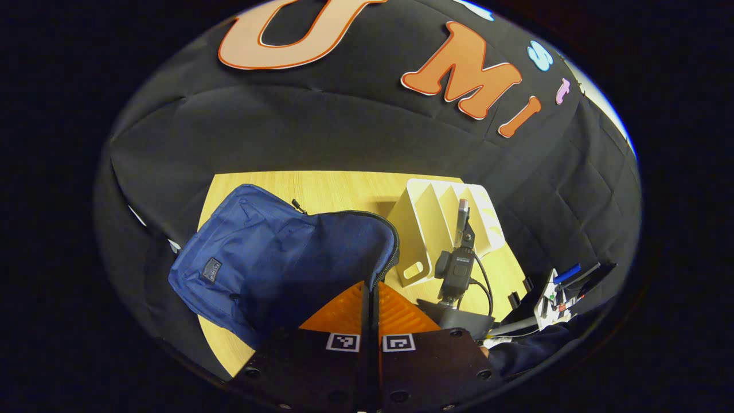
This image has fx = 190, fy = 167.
The z-distance from the camera to the surface at x=418, y=172 is 0.750 m.
The z-distance from the camera to the surface at x=342, y=102 is 0.372 m.
Looking through the camera, the surface at x=310, y=97 is about 0.336 m away.
In camera coordinates, the surface at x=483, y=229 has a depth of 0.463 m.
The distance between the lens and the surface at x=437, y=214 is 0.431 m.
